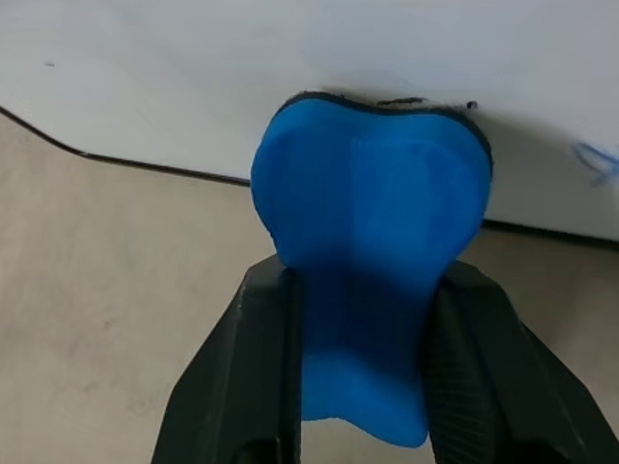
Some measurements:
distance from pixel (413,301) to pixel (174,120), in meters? The distance of pixel (413,301) from pixel (174,120) is about 0.068 m.
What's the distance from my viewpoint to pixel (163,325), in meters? The distance between the lens and pixel (163,325) is 0.166 m.
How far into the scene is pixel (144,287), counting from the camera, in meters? From where the picture was taken, pixel (144,287) is about 0.170 m away.
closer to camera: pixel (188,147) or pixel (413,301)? Comparing how far pixel (188,147) and pixel (413,301) are from the camera, the nearer is pixel (413,301).
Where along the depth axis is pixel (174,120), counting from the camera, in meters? From the look of it, pixel (174,120) is 0.121 m from the camera.
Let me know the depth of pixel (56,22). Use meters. Pixel (56,22) is at a depth of 0.095 m.
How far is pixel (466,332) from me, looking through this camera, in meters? From where the picture was taken, pixel (466,332) is about 0.073 m away.
